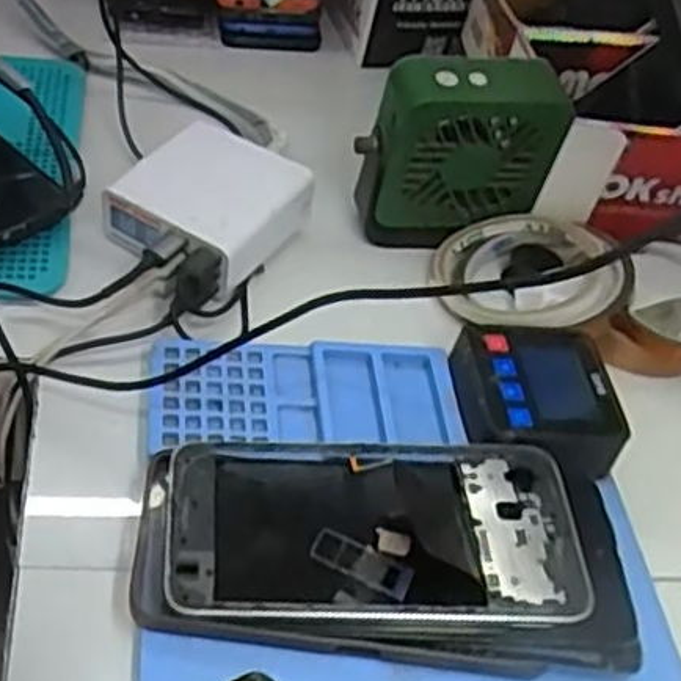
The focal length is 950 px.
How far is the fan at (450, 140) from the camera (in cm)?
53.3
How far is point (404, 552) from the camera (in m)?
0.386
